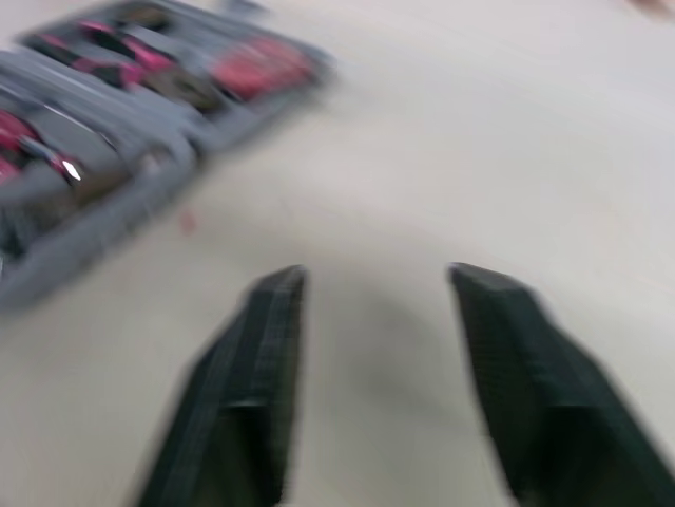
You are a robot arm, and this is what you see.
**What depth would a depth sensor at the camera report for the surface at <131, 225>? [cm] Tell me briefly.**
Approximately 18.9 cm.

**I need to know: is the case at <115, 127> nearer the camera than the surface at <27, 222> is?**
No

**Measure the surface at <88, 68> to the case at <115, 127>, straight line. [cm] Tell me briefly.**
Around 7.1 cm.

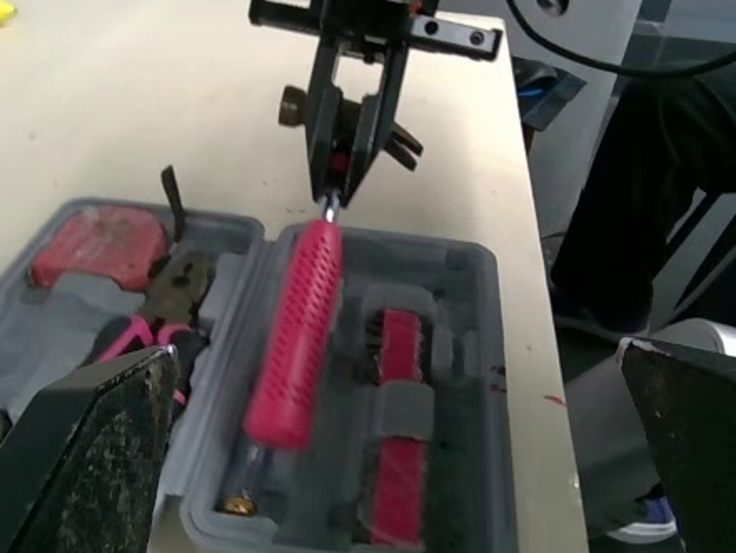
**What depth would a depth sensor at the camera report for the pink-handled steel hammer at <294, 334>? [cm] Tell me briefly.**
Approximately 25.7 cm.

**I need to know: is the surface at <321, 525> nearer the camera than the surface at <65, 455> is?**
No

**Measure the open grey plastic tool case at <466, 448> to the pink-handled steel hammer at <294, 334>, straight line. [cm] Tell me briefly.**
Around 8.4 cm.

